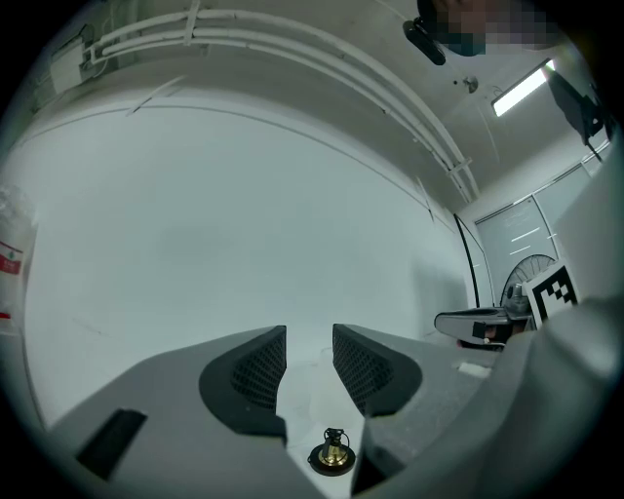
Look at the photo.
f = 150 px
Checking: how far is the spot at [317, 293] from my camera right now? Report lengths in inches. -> 18.5
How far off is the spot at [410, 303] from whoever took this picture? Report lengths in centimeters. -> 66.9
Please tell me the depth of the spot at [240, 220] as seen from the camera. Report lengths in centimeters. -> 43.9
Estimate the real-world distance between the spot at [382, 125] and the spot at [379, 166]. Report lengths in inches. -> 41.1
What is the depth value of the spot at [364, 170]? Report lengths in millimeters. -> 920
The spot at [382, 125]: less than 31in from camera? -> nope
